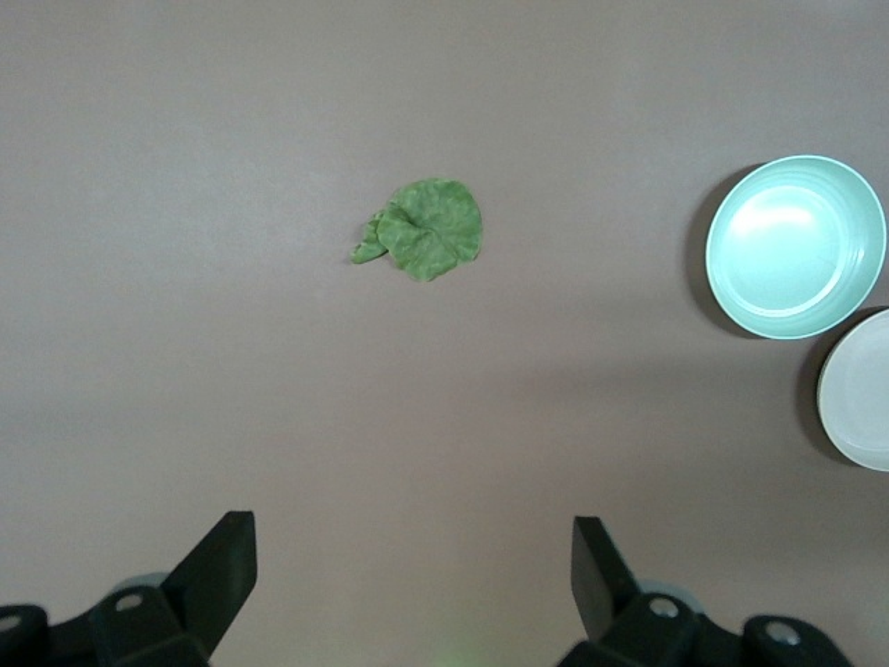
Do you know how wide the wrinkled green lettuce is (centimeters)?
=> Somewhere near 11.8 cm.
